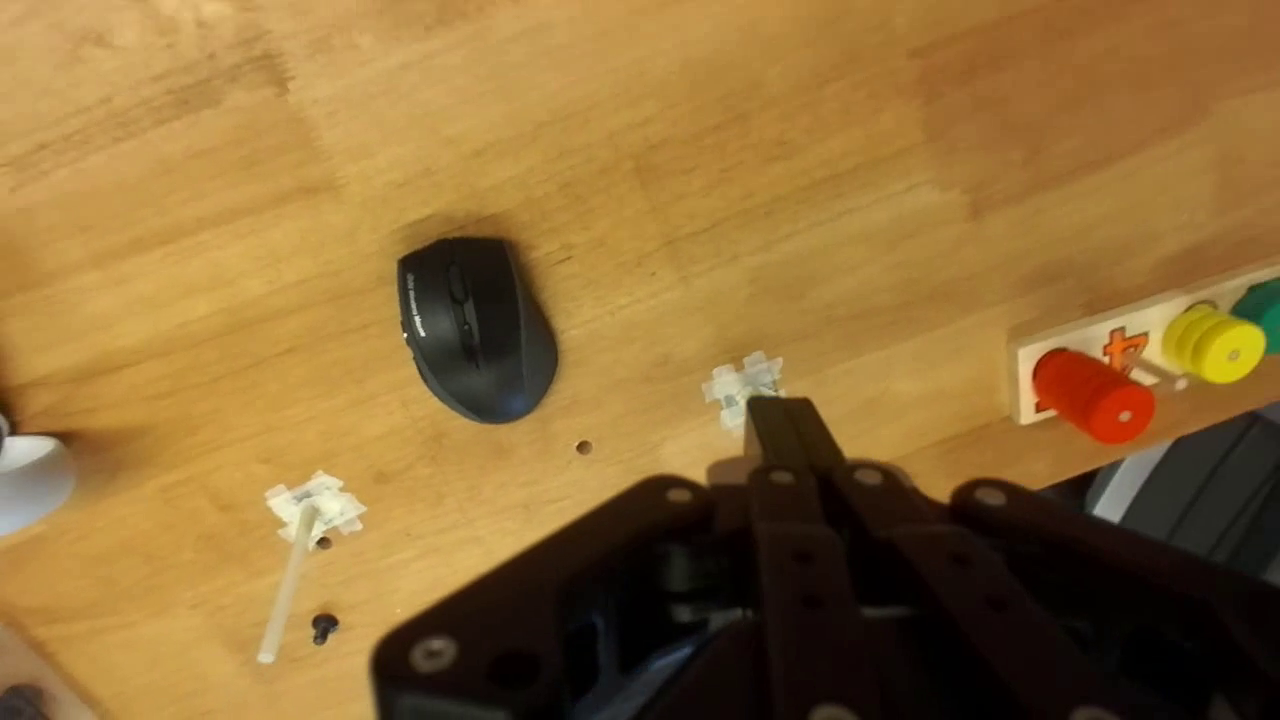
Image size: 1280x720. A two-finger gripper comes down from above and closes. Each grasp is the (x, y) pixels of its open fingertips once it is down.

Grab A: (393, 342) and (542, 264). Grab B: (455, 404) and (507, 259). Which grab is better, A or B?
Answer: A

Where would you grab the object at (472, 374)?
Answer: [[402, 354], [559, 305]]

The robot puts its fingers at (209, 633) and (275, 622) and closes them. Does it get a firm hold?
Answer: No

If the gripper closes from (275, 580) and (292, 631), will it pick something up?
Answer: Yes

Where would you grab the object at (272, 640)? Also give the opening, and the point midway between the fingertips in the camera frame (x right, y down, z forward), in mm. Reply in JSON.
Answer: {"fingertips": [[252, 603], [313, 595]], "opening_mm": 28, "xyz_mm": [-174, 113, 354]}

